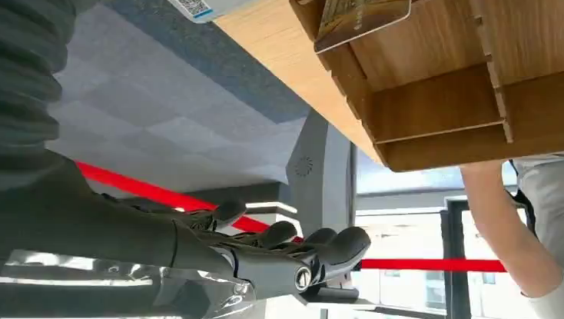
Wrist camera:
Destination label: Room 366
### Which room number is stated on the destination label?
Room 366

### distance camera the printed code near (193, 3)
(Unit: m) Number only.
0.276

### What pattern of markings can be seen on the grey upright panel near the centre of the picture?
It bears a small round cluster of dark dots.

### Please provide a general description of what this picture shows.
The picture shows a black robotic hand near a wooden compartmented holder on a light wooden surface, with a red band, bright windows and part of a person's arm also in view.

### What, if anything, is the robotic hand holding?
The robotic hand does not appear to be holding anything.

